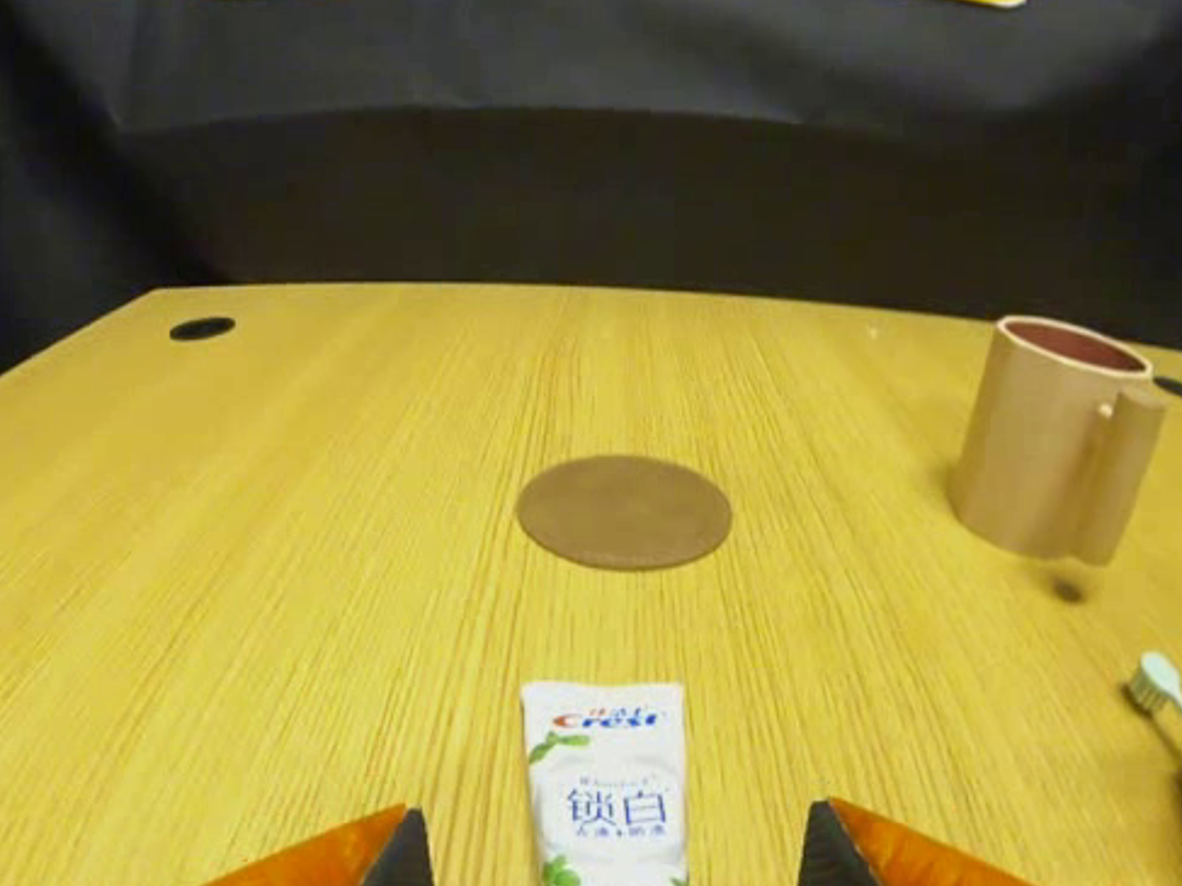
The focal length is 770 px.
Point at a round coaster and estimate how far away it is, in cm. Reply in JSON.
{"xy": [620, 513], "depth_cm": 32.3}
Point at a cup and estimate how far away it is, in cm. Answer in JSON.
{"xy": [1073, 411], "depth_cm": 26.3}
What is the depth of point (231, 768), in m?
0.191
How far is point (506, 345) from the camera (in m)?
0.502
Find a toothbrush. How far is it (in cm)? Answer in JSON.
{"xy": [1158, 690], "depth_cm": 21.6}
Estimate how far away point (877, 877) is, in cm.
11.6
